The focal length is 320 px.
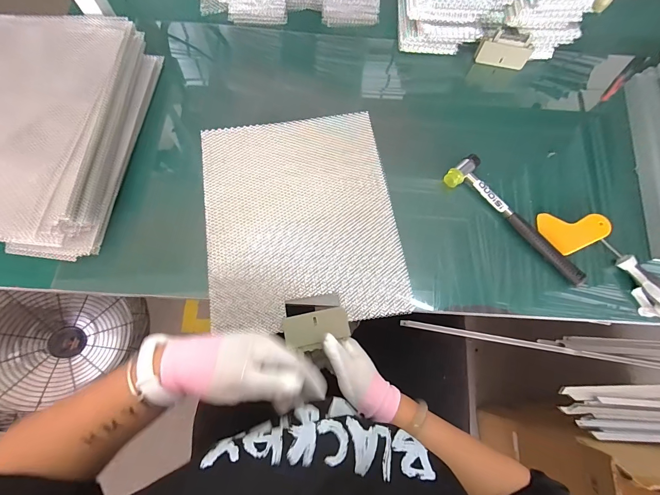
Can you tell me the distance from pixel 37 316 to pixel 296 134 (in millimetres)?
815

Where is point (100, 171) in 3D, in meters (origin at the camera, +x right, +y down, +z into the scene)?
(-0.312, -0.103, 0.437)

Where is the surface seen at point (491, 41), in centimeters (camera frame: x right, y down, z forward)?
(27.7, -35.3, 55.1)

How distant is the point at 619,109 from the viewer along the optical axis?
1.920 feet

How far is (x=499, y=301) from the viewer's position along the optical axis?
2.708 feet

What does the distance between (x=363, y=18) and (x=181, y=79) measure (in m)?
0.65

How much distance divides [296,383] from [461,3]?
0.61m

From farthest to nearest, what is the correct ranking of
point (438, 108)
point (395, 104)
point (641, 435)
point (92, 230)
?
point (395, 104) > point (438, 108) > point (641, 435) > point (92, 230)

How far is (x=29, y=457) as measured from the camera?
286 millimetres

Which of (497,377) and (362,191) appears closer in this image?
(362,191)

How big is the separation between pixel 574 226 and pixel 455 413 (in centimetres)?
37.4

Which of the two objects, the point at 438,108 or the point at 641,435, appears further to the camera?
the point at 438,108

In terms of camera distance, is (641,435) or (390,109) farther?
(390,109)

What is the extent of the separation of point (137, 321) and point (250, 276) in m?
0.73

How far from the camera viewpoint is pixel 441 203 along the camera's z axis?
3.831 ft

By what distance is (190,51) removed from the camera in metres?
0.90

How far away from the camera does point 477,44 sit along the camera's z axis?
0.58 meters

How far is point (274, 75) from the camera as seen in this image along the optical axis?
2.248ft

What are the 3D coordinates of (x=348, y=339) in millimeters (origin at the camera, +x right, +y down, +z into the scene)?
(25, 125, 435)

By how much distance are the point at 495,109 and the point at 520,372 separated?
78.5cm

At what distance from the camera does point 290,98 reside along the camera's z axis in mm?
717

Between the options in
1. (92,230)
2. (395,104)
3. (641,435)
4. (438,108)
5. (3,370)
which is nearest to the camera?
(92,230)

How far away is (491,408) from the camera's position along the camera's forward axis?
3.412ft
